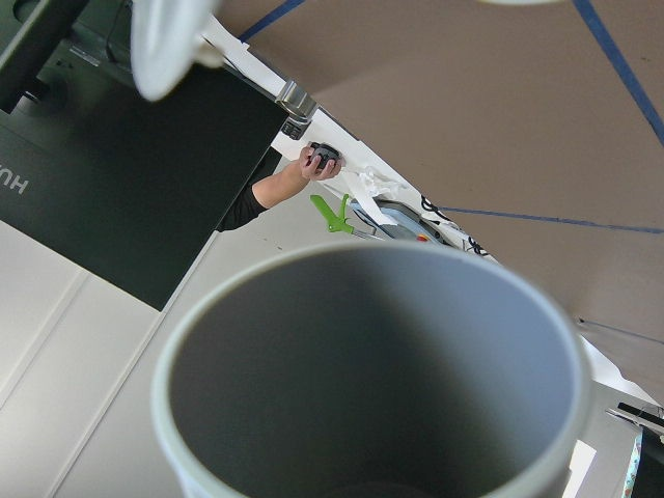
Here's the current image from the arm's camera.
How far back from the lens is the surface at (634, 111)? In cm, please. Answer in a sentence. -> In camera coordinates, the surface at (634, 111) has a depth of 36.6 cm.
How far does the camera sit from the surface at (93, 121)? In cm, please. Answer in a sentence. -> The distance from the camera to the surface at (93, 121) comes out to 60.4 cm.
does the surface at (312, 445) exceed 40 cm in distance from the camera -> No
